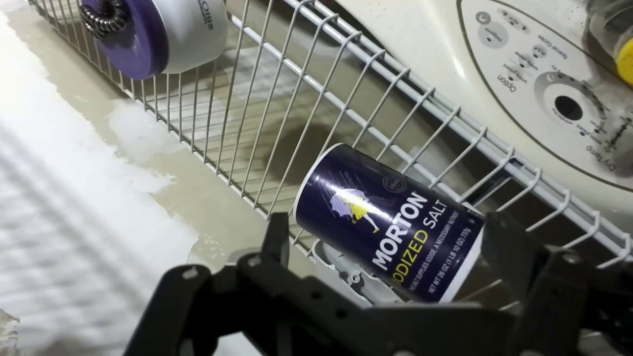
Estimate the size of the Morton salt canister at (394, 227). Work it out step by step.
Actual size ≈ 13.4 cm
Opposite edges: (305, 179), (470, 269)
Size in pixels = √((470 − 305)² + (269 − 179)²) = 188 px
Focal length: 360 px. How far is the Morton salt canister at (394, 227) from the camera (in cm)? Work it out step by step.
Distance = focal length × actual size ÷ size in pixels = 360 × 13.4 ÷ 188 = 25.7 cm
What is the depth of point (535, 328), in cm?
7.8
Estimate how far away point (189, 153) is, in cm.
56.5
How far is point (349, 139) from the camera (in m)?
0.342
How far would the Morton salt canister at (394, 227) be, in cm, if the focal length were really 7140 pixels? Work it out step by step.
Distance = focal length × actual size ÷ size in pixels = 7140 × 13.4 ÷ 188 = 508.9 cm
